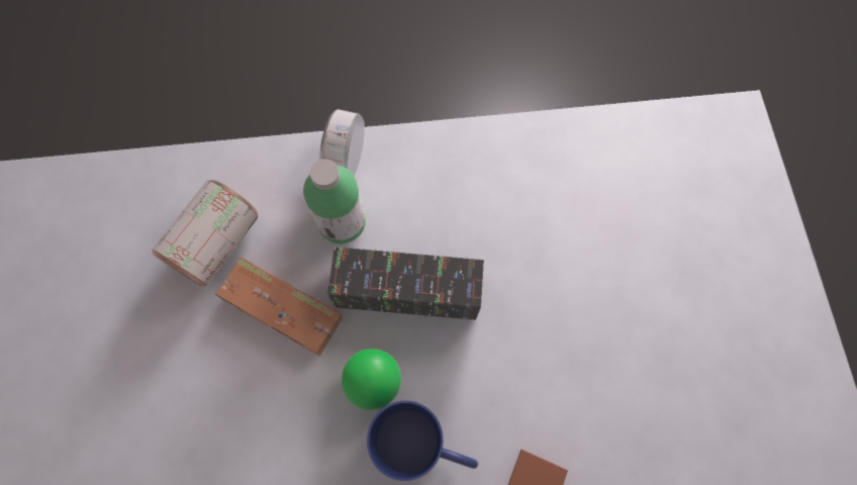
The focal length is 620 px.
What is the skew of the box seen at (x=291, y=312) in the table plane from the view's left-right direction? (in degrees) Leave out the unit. 29
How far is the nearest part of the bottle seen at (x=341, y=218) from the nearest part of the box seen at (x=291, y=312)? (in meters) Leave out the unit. 0.075
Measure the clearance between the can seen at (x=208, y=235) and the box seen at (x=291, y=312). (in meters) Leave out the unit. 0.012
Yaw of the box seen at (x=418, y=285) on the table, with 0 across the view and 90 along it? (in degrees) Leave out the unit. 5
